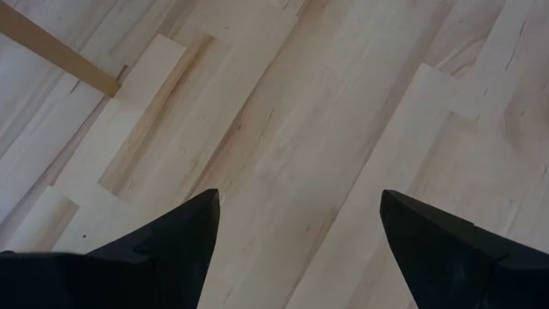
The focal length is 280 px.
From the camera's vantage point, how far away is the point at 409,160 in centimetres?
27.3

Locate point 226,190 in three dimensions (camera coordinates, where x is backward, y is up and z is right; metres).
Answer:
(-0.282, -0.035, -0.047)

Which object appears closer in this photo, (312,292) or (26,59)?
(312,292)

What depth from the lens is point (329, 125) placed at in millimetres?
286

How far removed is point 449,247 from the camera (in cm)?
7.0

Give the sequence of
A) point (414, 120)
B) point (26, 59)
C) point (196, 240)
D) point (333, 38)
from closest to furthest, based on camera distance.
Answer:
point (196, 240) → point (414, 120) → point (333, 38) → point (26, 59)

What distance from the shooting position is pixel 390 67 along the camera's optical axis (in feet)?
0.96

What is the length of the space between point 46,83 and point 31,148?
7.6 centimetres

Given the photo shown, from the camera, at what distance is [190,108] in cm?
30.2

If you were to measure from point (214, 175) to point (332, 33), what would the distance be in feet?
0.64

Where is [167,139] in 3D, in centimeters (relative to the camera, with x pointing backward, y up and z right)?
(-29.7, 1.6, -11.1)

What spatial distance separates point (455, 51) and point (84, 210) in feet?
1.36

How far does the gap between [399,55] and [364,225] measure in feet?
0.58

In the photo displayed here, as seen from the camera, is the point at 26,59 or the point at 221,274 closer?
the point at 221,274

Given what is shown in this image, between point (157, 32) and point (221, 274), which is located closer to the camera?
point (221, 274)

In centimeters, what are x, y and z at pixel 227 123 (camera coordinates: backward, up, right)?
(-29.5, 3.2, -4.8)

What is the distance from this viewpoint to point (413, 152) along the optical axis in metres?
0.27

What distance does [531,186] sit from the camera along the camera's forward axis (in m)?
0.26

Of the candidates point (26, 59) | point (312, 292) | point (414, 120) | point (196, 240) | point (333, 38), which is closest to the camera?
point (196, 240)

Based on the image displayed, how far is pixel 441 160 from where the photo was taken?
270 mm

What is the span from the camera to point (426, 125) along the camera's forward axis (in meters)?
0.28

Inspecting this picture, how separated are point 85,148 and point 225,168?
15.4cm

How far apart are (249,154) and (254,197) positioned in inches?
1.67
